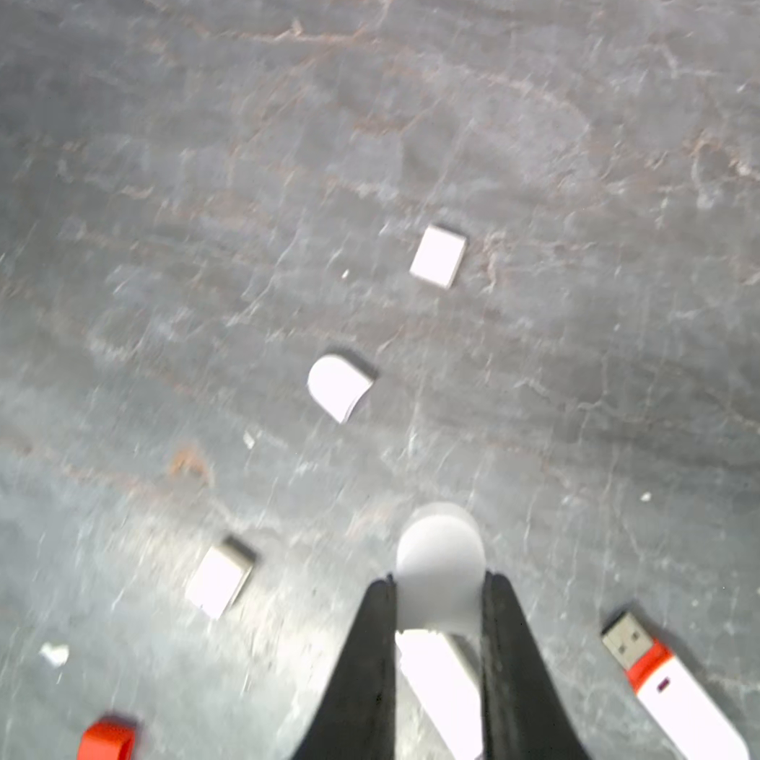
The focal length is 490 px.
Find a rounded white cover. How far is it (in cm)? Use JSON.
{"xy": [340, 385], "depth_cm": 18.3}
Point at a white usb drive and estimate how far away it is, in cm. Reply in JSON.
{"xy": [439, 553], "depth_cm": 9.0}
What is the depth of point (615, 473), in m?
0.176
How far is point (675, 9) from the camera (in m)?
0.199
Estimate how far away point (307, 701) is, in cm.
17.5
